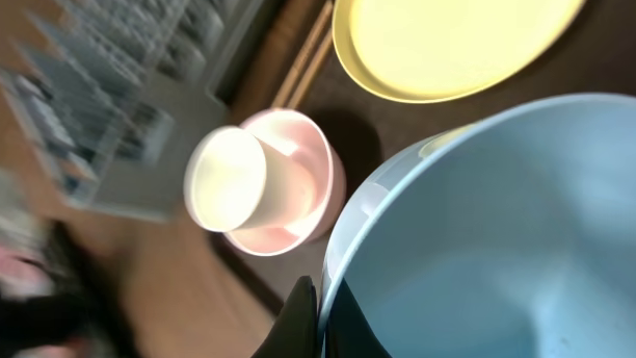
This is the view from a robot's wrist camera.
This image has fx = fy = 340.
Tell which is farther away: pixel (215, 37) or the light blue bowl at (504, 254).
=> pixel (215, 37)
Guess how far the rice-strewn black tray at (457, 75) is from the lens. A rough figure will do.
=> rice-strewn black tray not visible
